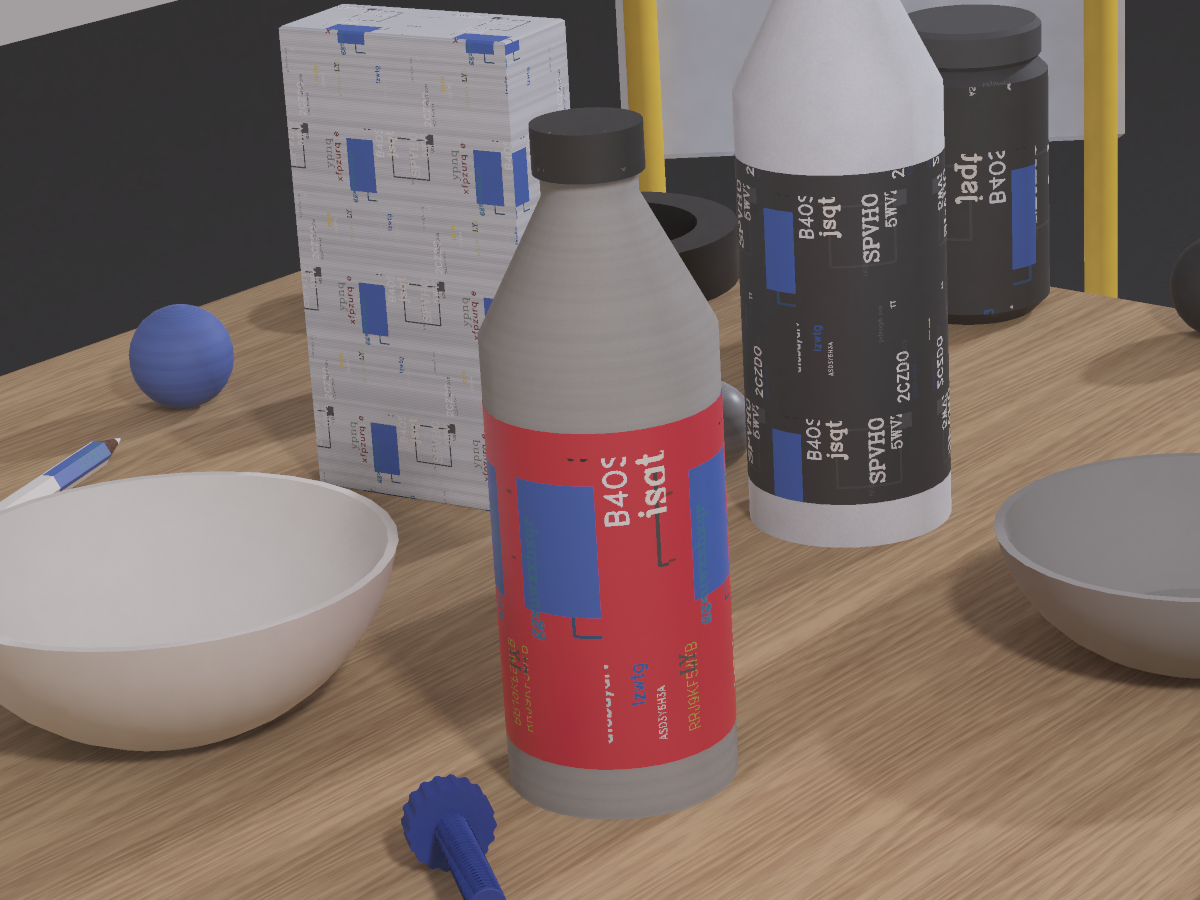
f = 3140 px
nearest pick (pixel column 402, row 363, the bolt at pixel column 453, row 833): the bolt at pixel column 453, row 833
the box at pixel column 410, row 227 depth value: 1.06 m
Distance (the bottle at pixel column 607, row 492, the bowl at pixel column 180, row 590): 0.21 m
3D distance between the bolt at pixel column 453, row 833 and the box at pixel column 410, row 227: 0.30 m
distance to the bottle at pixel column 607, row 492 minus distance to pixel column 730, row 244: -0.48 m
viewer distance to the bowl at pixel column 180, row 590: 0.98 m
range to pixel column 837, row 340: 1.00 m
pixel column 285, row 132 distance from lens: 5.54 m
